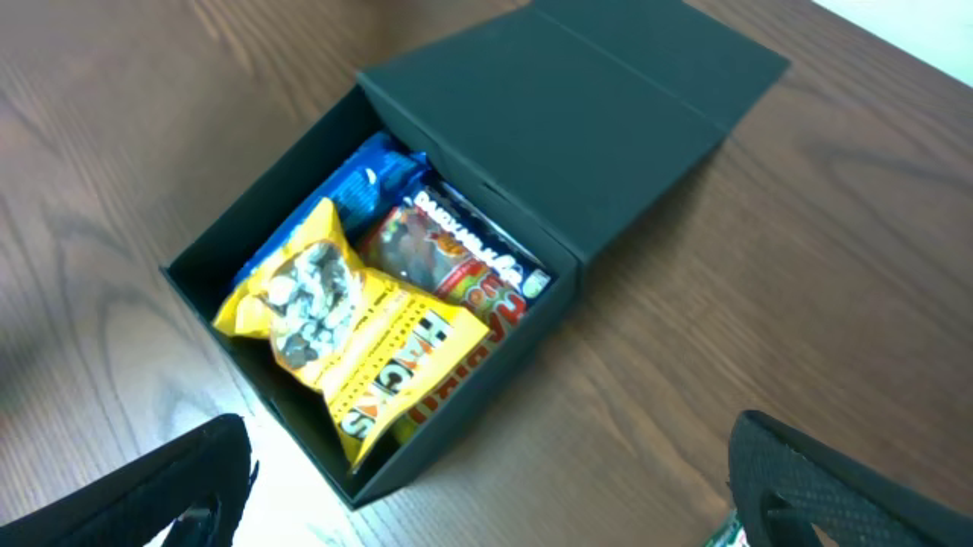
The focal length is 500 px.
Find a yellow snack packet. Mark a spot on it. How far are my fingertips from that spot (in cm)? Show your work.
Where the fingertips would meet: at (481, 452), depth ≈ 9.5 cm
Yellow snack packet: at (370, 341), depth ≈ 29.9 cm
Ahead = object depth − fingertip depth = 29.9 − 9.5 = 20.4 cm
Right of the fingertips ≈ -6.8 cm
Down from the fingertips ≈ 0.8 cm
Straight-line distance = √(ahead² + right² + down²) = √(20.4² + (-6.8)² + 0.8²) = 21.5 cm
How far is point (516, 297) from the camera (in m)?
0.32
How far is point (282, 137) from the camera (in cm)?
42.6
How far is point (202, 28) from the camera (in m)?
0.48
